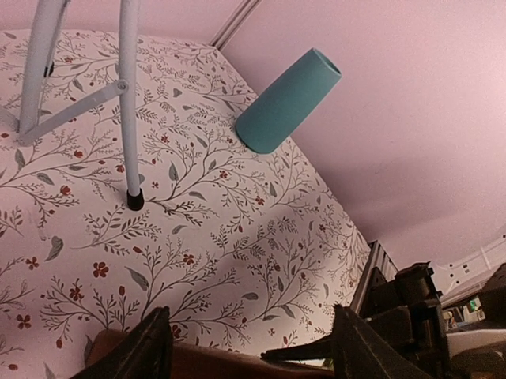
Input: Compute the x-y correction (end-effector frame, no approach) needed to point the gripper at the tripod leg at (129, 12). Answer in mm.
Output: 78 left; 129 up
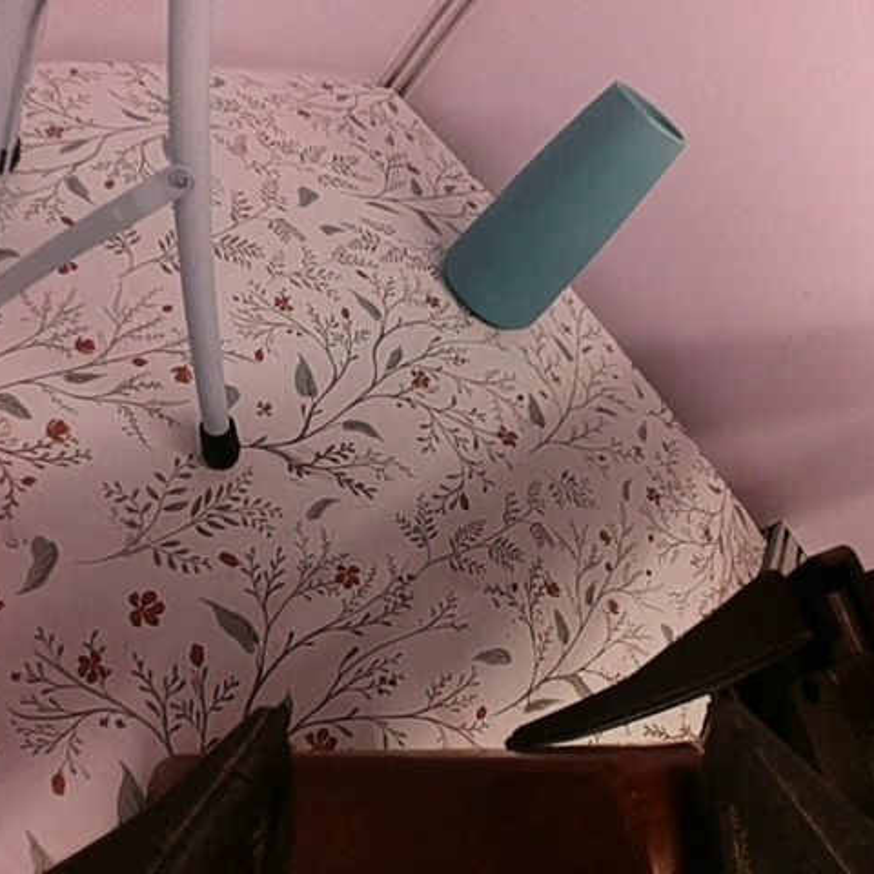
Input: Compute the x-y correction (end-effector frame, no approach) needed to point the gripper at the tripod leg at (186, 73). Answer in mm.
Output: 90 left; 118 up
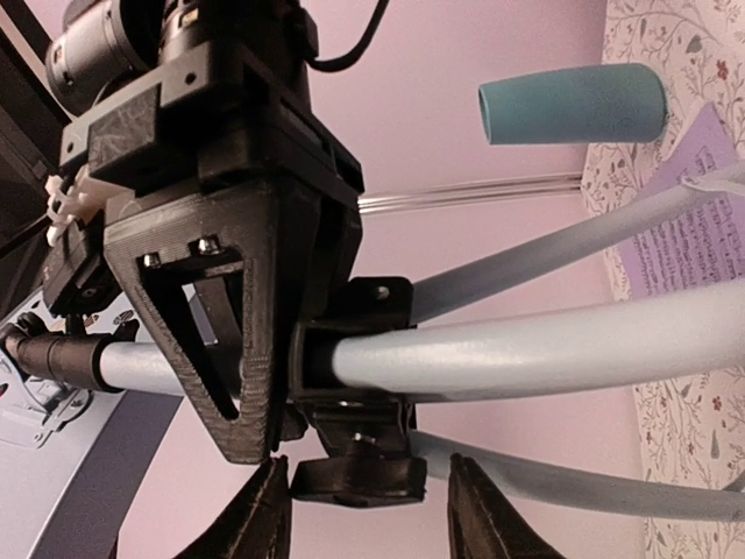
Input: Compute the x-y correction (end-effector frame, no approach) needed to point the gripper at the teal cup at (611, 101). Answer in mm.
Output: 258 right; 106 up
